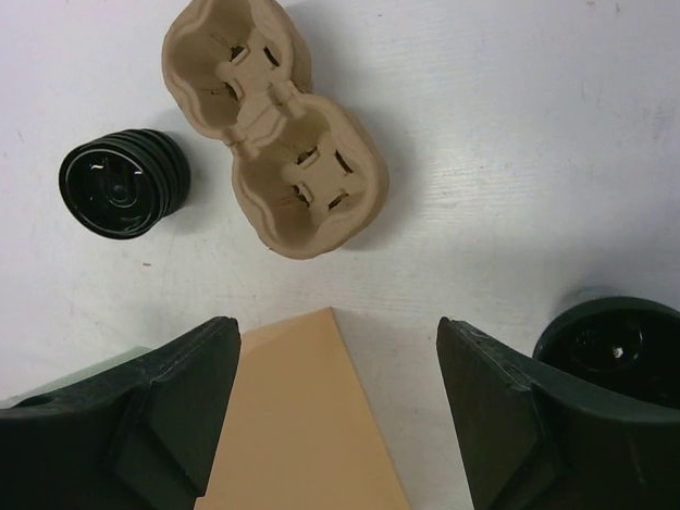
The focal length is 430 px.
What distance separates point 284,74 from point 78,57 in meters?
0.32

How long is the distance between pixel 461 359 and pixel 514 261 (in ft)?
0.76

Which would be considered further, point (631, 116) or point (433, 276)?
point (433, 276)

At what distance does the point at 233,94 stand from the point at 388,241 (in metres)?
0.18

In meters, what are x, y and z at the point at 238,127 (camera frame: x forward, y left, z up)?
(0.334, 0.079, 0.100)

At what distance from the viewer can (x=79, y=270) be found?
1.736 ft

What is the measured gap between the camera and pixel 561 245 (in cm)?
31.1

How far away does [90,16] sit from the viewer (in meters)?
0.46

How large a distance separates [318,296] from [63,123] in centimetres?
38.0

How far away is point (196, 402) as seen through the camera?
10.7 cm

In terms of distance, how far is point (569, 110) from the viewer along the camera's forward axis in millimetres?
297

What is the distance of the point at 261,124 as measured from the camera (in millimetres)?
315

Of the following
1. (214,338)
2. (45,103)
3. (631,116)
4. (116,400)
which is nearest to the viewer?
(116,400)

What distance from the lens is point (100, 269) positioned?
514 mm

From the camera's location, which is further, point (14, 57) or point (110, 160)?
point (14, 57)

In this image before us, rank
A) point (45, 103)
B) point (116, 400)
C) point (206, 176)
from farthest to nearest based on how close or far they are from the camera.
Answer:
point (45, 103) > point (206, 176) > point (116, 400)

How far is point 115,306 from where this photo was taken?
512 mm

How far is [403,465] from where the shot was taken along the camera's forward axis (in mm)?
389

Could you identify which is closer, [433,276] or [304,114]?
[304,114]

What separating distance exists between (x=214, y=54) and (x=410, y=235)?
0.22m

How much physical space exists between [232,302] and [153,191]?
0.14m

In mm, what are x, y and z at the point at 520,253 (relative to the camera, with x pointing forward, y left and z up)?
(324, -137, 1)

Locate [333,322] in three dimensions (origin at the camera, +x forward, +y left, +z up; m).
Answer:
(0.393, 0.006, -0.062)
